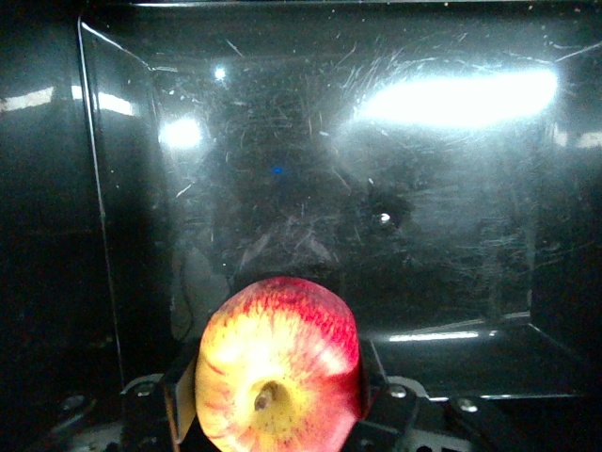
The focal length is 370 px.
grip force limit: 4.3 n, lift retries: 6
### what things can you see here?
an apple, gripper jaws and a shiny black bin

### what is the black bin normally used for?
holding or carrying things

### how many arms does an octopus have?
eight

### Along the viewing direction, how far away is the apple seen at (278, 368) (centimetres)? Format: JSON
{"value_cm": 13.1}

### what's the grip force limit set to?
4.3 n

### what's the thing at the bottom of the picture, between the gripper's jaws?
it's a red and yellow apple.

